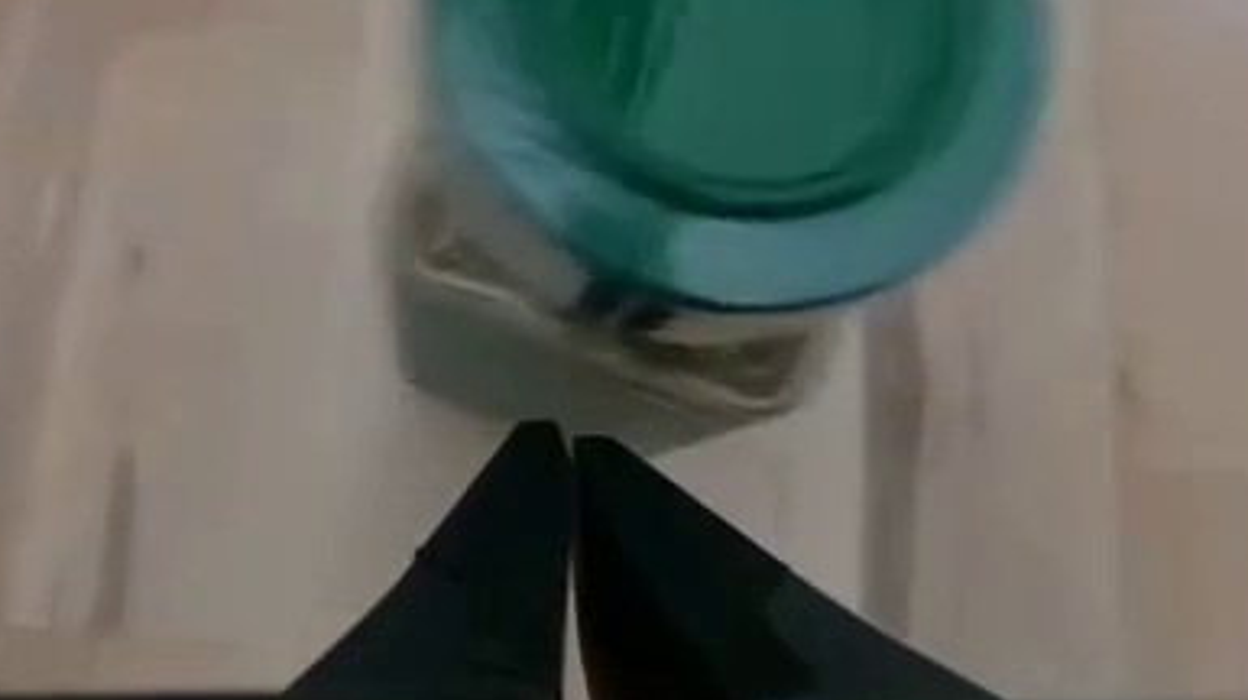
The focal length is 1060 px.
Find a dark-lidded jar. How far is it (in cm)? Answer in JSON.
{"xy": [737, 50], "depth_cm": 7.3}
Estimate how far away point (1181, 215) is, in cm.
18.8
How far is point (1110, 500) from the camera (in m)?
0.17
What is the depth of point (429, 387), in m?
0.17
